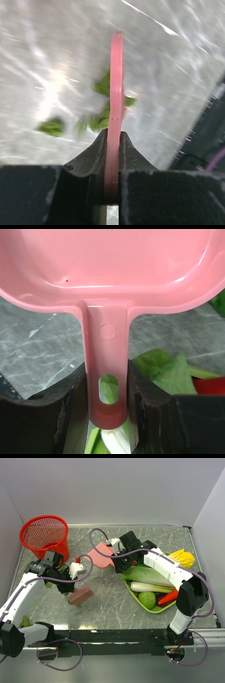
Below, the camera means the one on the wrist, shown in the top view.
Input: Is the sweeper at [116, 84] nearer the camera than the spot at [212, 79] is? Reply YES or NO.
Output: YES.
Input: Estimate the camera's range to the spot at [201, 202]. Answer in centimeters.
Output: The depth is 3.0 centimeters.
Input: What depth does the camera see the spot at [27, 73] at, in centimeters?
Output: 25.8 centimeters.
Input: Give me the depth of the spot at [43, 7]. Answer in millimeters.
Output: Approximately 238 millimeters.
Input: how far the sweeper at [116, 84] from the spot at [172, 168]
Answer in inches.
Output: The distance is about 9.3 inches.
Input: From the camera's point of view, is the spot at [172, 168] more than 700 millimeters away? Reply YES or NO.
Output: NO.
